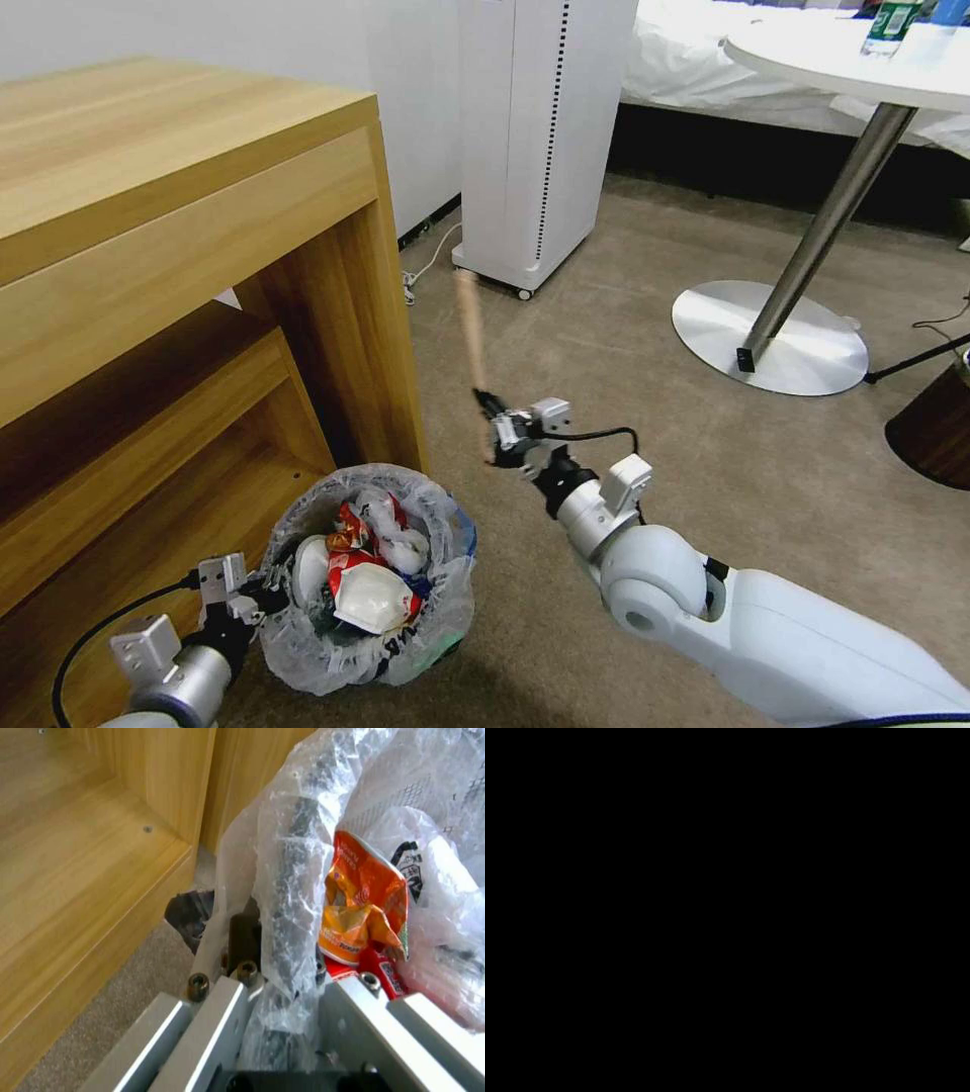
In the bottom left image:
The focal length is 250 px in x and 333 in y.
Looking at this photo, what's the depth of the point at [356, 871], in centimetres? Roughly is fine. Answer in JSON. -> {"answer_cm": 20}
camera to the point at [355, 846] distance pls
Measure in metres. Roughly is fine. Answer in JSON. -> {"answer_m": 0.20}
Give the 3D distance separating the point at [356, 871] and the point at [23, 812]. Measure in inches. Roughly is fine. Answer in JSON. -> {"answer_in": 18}
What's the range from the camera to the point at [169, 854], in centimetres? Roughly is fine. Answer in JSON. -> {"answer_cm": 42}
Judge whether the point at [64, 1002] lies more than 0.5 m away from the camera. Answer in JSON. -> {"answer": false}
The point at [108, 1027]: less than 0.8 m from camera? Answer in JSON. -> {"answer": true}
